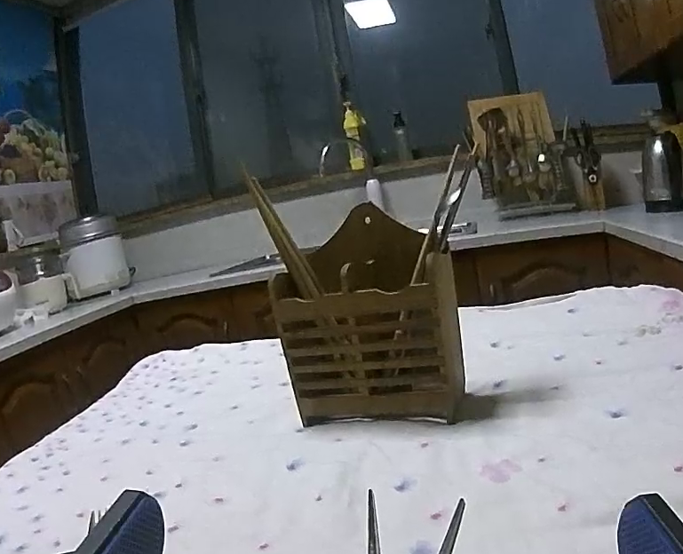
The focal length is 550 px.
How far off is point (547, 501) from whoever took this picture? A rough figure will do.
11 inches

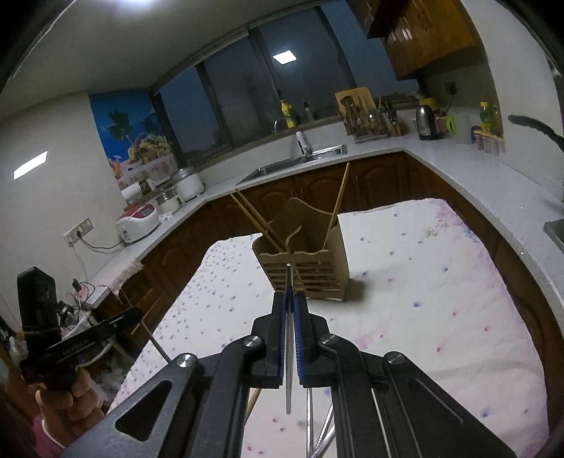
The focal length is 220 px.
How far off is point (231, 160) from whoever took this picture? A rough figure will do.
76 inches

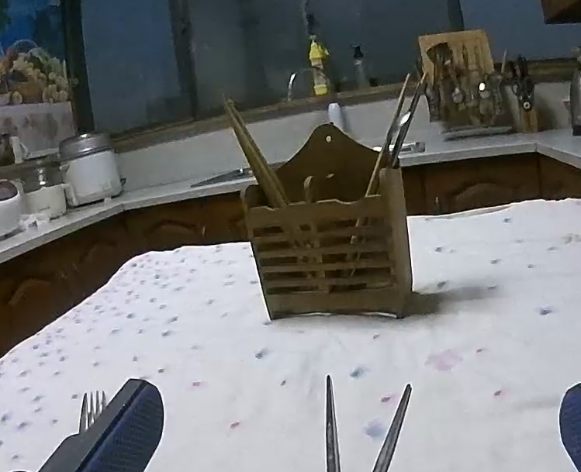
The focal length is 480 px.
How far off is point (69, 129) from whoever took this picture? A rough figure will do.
93 inches

